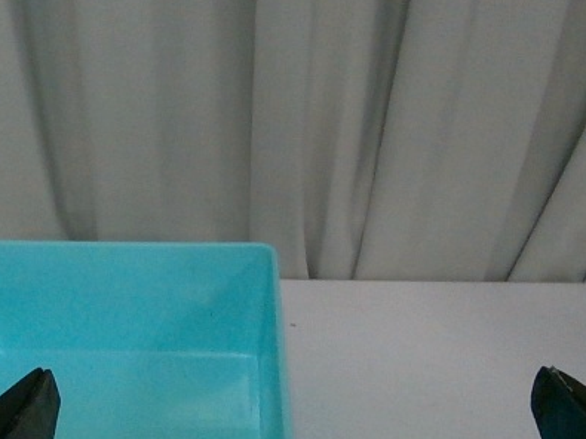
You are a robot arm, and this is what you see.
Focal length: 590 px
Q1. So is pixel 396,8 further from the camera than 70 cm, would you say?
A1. no

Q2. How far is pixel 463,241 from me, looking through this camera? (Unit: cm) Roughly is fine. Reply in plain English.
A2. The distance from the camera to pixel 463,241 is 57 cm.

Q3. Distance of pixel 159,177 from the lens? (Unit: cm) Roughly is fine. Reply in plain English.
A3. The distance from the camera to pixel 159,177 comes out to 51 cm.

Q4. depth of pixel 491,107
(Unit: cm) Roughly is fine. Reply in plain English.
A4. Relative to the camera, pixel 491,107 sits at a depth of 50 cm.

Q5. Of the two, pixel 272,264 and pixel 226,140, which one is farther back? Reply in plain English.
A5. Measured from the camera, the farther of pixel 272,264 and pixel 226,140 is pixel 226,140.

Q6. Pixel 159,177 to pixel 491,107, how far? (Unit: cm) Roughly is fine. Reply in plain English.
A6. Pixel 159,177 and pixel 491,107 sit about 28 cm from each other.

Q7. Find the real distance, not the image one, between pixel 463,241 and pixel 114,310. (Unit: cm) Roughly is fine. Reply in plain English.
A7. The segment joining pixel 463,241 and pixel 114,310 has a length of 33 cm.

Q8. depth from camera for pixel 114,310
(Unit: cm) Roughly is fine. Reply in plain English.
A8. Pixel 114,310 has a depth from the camera of 45 cm.

